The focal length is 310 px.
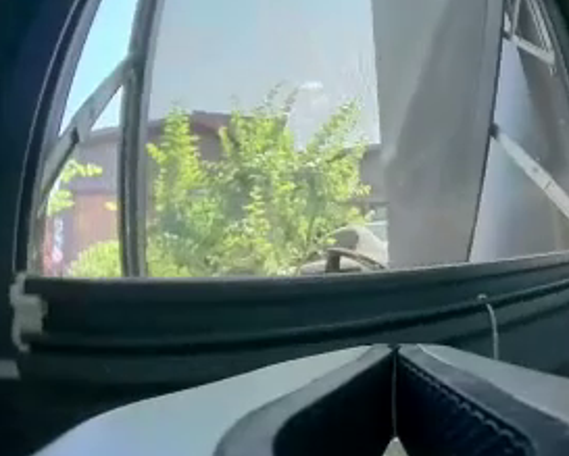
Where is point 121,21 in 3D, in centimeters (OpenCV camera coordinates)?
(-23.7, -26.4, 38.2)

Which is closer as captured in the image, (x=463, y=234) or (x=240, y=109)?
(x=240, y=109)

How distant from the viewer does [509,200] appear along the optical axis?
53.4cm

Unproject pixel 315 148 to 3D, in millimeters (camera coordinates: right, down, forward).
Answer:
(49, -132, 521)

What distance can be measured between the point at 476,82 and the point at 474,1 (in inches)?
7.51

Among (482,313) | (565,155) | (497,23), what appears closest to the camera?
(482,313)

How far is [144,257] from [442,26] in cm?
69.0

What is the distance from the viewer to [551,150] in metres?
0.42

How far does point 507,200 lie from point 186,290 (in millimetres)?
625

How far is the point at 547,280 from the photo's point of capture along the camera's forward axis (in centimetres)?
26.3

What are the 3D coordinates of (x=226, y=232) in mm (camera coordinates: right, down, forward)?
(-95, 7, 532)

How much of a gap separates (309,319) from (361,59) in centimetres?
46.7

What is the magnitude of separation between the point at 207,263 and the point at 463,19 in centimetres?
69.3

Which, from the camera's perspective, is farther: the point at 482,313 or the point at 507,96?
the point at 507,96

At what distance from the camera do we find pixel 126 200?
47.9 centimetres

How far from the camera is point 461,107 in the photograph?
548mm

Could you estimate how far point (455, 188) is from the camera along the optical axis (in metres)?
0.59

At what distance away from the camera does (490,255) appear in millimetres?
596

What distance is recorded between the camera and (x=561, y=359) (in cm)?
26.3

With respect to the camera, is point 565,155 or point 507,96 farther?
point 507,96

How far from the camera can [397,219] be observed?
58.7cm

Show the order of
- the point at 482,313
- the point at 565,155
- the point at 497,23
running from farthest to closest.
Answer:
the point at 497,23 > the point at 565,155 > the point at 482,313

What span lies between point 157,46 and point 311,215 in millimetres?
359
